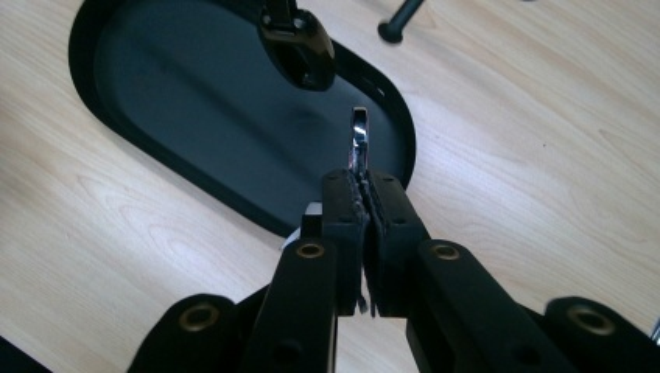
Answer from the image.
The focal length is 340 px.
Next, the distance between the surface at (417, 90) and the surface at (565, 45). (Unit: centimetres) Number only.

14.2

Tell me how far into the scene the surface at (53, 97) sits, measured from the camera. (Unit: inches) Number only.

11.5

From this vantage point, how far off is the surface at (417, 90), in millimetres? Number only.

297

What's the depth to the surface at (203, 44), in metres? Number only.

0.295

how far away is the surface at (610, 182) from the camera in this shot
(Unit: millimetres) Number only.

293

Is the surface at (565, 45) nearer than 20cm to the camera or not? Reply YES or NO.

NO

